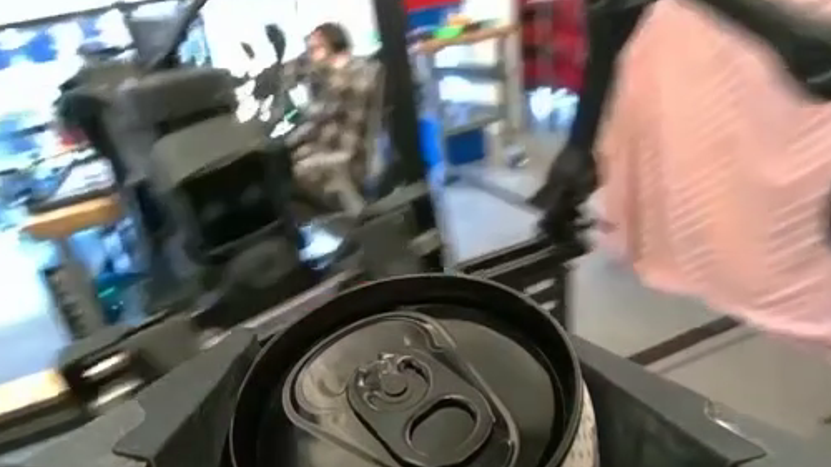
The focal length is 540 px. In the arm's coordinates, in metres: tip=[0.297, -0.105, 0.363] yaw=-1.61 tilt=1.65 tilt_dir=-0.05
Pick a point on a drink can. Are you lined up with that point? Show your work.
Drink can: at (409, 401)
Spot straight below the gripper: (405, 361)
Error right in the image: about -0.001 m
Error up in the image: about -0.025 m
Image right, in the arm's axes = (cos(yaw), sin(yaw)) = (cos(-1.61), sin(-1.61)) = (-0.039, -0.999)
Image up, in the arm's axes = (-sin(yaw), cos(yaw)) = (0.999, -0.039)
Move = error right * image right + error up * image up = -0.001 * (-0.039, -0.999) + (-0.025) * (0.999, -0.039) = (-0.025, 0.002) m
New position = tip + move = (0.297, -0.105) + (-0.025, 0.002) = (0.272, -0.103) m
Length of the move = sqrt((-0.025)^2 + 0.002^2) = 0.025 m
Lined up (within 0.02 m)? 0.025 >= 0.02, so no
